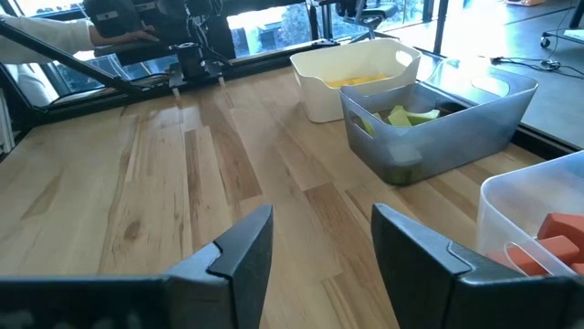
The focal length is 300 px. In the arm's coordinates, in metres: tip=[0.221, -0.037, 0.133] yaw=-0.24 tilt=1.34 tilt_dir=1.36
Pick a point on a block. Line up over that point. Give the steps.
Block: at (562, 224)
Spot straight below the gripper: below the picture
Error right in the picture: about 0.182 m
Error up in the picture: about 0.084 m
Picture right, in the arm's axes = (cos(yaw), sin(yaw)) = (cos(-0.24), sin(-0.24)) = (0.971, -0.238)
Picture up, in the arm's axes = (-sin(yaw), cos(yaw)) = (0.238, 0.971)
Move = error right * picture right + error up * picture up = 0.182 * (0.971, -0.238) + 0.084 * (0.238, 0.971) = (0.197, 0.038) m
Goal = tip + move = (0.221, -0.037) + (0.197, 0.038) = (0.418, 0.001) m
Length of the move = sqrt(0.197^2 + 0.038^2) = 0.201 m
Lined up before moving (within 0.02 m)? 0.201 >= 0.02, so no
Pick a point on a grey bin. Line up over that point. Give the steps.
Grey bin: at (449, 141)
Spot straight below the gripper: below the picture
Error right in the picture: about 0.140 m
Error up in the picture: about 0.196 m
Picture right, in the arm's axes = (cos(yaw), sin(yaw)) = (cos(-0.24), sin(-0.24)) = (0.971, -0.238)
Picture up, in the arm's axes = (-sin(yaw), cos(yaw)) = (0.238, 0.971)
Move = error right * picture right + error up * picture up = 0.140 * (0.971, -0.238) + 0.196 * (0.238, 0.971) = (0.183, 0.157) m
Goal = tip + move = (0.221, -0.037) + (0.183, 0.157) = (0.404, 0.120) m
Length of the move = sqrt(0.183^2 + 0.157^2) = 0.241 m
Lined up before moving (within 0.02 m)? 0.241 >= 0.02, so no
